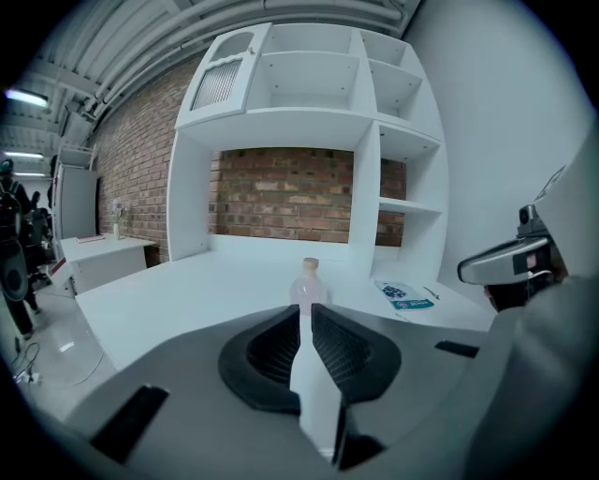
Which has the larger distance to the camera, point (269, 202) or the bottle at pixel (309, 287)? Point (269, 202) is farther.
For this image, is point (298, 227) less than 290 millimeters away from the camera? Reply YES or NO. NO
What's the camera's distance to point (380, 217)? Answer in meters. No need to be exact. The camera is 0.67 meters from point (380, 217).
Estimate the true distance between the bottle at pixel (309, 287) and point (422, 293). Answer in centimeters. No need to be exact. Best guess: 33 centimeters.
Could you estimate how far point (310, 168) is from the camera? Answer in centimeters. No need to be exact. Approximately 65 centimeters.
